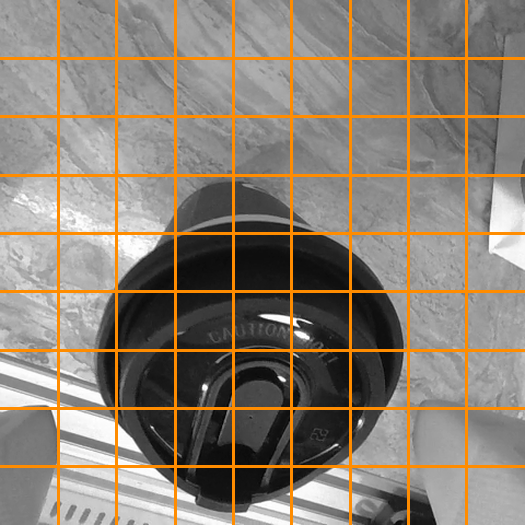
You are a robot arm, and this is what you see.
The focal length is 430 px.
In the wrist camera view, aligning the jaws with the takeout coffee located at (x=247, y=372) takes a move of 0.3 centimeters to the right and 0.1 centimeters up.
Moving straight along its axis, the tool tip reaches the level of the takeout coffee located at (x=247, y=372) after 1.6 centimeters.
